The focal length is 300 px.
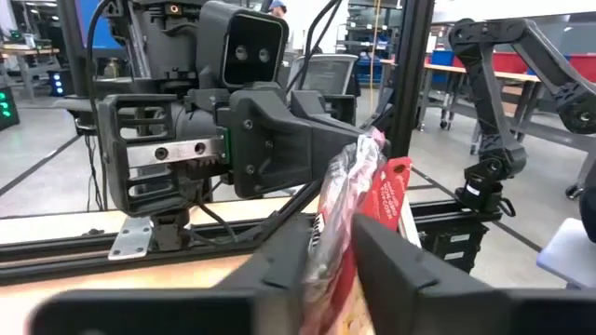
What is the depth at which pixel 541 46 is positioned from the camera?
0.469m

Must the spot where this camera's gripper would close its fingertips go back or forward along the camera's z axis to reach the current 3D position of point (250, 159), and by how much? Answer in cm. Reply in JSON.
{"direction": "forward", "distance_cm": 6.2}

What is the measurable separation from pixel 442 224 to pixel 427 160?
303.8cm

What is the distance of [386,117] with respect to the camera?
466 millimetres

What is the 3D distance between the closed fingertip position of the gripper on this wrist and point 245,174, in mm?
76

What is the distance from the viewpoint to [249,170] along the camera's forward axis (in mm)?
171

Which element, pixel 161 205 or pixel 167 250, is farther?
pixel 167 250

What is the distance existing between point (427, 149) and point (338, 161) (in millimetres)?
3946

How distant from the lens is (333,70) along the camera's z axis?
152.0cm

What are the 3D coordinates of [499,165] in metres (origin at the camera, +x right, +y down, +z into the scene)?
(0.366, -0.010, 0.550)

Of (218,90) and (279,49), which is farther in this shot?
(279,49)

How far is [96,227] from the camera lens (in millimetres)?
504

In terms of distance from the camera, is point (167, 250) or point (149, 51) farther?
point (167, 250)

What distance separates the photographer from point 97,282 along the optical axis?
40.7 centimetres

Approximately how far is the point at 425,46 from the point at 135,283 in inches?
20.73

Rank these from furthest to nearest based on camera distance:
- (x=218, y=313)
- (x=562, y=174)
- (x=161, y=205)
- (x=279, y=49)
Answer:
(x=562, y=174), (x=279, y=49), (x=161, y=205), (x=218, y=313)

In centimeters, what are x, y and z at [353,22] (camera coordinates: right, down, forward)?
(85.6, -239.4, 485.5)

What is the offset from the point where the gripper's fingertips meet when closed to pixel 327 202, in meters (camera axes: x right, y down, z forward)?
(0.000, -0.007, 0.006)

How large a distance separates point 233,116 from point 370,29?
542.0 centimetres

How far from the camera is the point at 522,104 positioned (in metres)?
3.335

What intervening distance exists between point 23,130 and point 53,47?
5.758ft

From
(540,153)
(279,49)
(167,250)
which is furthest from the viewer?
(540,153)

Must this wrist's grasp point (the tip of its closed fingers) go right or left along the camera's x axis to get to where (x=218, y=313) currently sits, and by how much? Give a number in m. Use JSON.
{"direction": "left", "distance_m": 0.020}

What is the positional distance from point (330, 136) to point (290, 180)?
0.036 metres

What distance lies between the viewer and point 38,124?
385.1 centimetres

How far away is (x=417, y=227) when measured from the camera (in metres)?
0.570

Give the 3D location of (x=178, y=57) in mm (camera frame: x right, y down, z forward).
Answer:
(-95, -88, 234)
